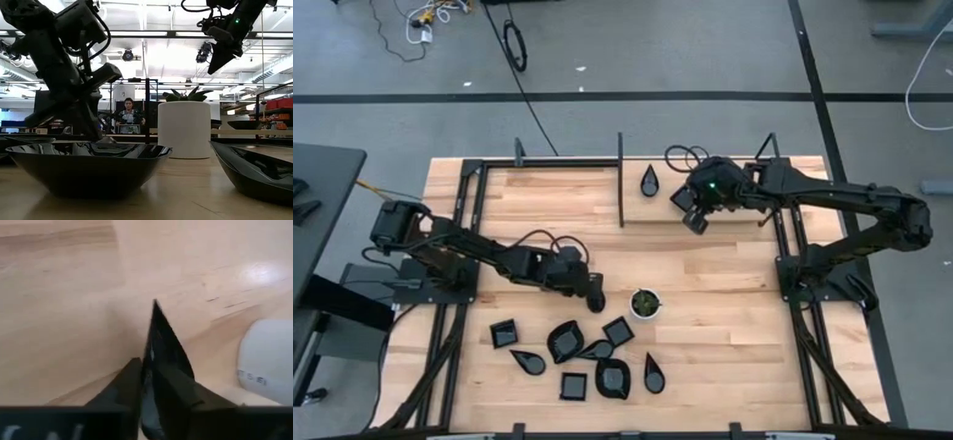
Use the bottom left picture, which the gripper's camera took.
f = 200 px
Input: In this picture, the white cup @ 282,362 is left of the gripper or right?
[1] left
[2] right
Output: 2
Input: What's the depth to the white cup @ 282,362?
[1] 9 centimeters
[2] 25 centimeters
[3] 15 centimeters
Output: 3
